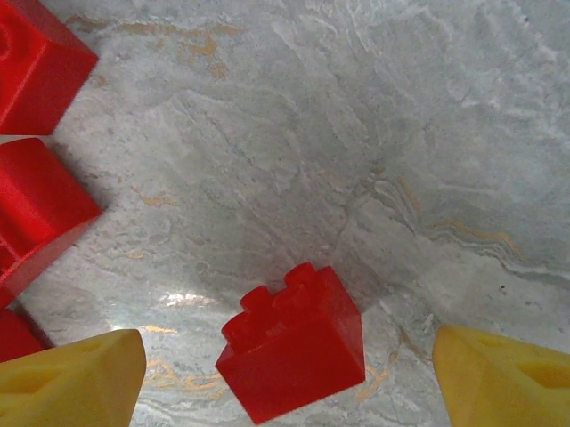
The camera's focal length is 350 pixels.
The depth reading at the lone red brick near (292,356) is 83 mm.
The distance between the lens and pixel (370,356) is 111 mm.
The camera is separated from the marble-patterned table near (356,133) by 97 mm.
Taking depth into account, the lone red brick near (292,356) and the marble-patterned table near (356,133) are 61 mm apart.
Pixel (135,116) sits 107 mm from the camera.
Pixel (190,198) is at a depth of 110 mm.
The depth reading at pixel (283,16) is 94 mm.
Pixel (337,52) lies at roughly 94 mm from the camera.
